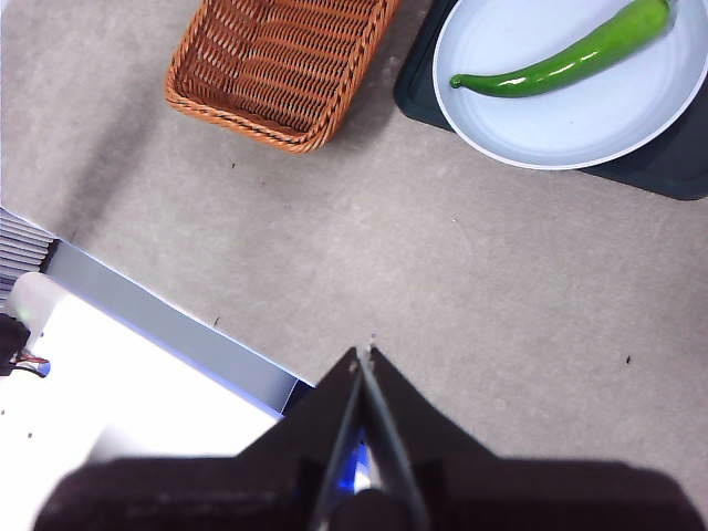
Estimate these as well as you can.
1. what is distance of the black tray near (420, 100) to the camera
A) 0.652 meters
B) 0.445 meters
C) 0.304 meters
B) 0.445 meters
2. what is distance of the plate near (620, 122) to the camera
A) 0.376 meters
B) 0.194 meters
A) 0.376 meters
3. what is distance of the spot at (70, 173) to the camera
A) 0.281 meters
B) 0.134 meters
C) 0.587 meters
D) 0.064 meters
C) 0.587 meters
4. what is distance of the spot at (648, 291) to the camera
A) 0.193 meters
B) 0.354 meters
B) 0.354 meters
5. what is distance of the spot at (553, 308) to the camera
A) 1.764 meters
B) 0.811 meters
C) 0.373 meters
C) 0.373 meters
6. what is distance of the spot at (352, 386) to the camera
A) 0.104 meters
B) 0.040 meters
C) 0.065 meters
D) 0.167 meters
A) 0.104 meters
